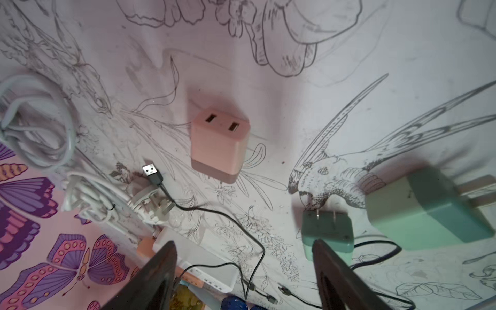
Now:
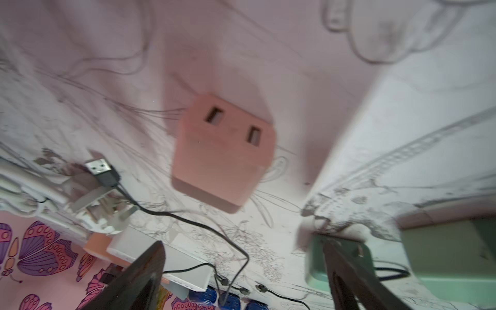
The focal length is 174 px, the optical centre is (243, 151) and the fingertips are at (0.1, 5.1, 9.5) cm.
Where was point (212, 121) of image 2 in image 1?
[210, 121]
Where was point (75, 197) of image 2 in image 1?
[135, 193]
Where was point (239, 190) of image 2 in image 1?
[229, 161]
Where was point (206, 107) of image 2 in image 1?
[206, 114]
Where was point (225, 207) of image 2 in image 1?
[224, 178]
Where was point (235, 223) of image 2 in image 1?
[245, 210]
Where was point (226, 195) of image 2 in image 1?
[223, 167]
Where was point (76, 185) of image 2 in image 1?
[135, 185]
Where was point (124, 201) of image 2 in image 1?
[165, 200]
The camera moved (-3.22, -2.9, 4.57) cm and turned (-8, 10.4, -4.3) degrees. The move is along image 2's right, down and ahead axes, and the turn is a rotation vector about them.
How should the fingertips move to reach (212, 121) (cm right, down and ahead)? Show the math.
Same point in image 1: (210, 121)
Lens distortion: small
Without the rotation = (210, 121) rotated by (8, -10.4, 4.3) degrees = (177, 89)
Parallax in x = 177 - 212 = -35 px
Pixels from centre = 177 - 243 = -66 px
Depth = (focal length * move right - pixels from centre * move ahead) / parallax = (174 * (-3.22) - (-66) * 4.57) / (-35) = (-560.28 - (-301.62)) / (-35) = -258.66 / (-35) = 7.4 cm
Right of the camera = (x - centre x) * depth / focal length = (212 - 243) * 7.4 / 174 = -1.3 cm
Down from the camera = (y - centre y) * depth / focal length = (121 - 151) * 7.4 / 174 = -1.3 cm
Offset = (right, down, depth) - fingertips = (-1.3, -1.3, 7.4) - (0.1, 5.1, 9.5) = (-1.4, -6.4, -2.1) cm
Between the fingers? no
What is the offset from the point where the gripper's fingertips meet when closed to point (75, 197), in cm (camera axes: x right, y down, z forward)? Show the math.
Same point in image 1: (135, 193)
Lens distortion: small
Without the rotation = (135, 193) rotated by (8, -10.4, 4.3) degrees = (86, 162)
Parallax in y = 162 - 197 = -35 px
Pixels from centre = 162 - 151 = 11 px
Depth = (focal length * move down - pixels from centre * move ahead) / parallax = (174 * (-2.9) - 11 * 4.57) / (-35) = (-504.6 - 50.27) / (-35) = -554.87 / (-35) = 15.9 cm
Right of the camera ~ -15.4 cm
Down from the camera ~ 3.9 cm
Offset = (right, down, depth) - fingertips = (-15.4, 3.9, 15.9) - (0.1, 5.1, 9.5) = (-15.5, -1.2, 6.4) cm
Between the fingers? no
